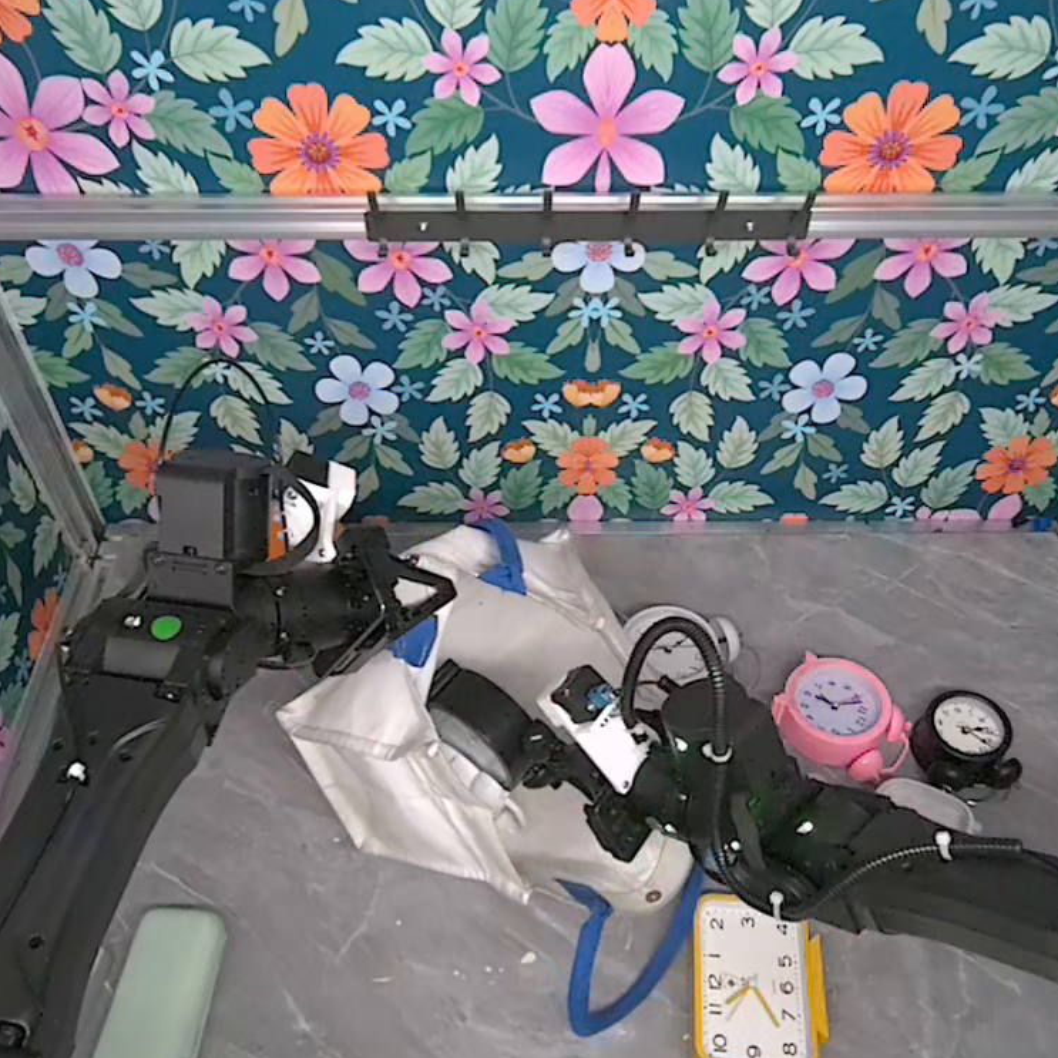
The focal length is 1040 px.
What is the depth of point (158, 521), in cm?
58.2
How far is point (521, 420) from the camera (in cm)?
115.6
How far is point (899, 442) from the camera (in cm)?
118.0
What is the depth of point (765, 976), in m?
0.869
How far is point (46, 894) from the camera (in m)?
0.457
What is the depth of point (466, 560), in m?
0.760
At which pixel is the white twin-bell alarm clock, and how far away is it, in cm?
(661, 641), 66.5 cm
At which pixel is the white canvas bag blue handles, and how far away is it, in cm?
(520, 598), 74.9 cm
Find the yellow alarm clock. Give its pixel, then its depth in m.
(762, 993), 0.863 m
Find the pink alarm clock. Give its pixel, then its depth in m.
(830, 709), 1.045 m
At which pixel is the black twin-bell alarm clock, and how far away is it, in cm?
(954, 741), 100.7 cm
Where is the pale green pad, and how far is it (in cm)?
(154, 1027), 84.7 cm
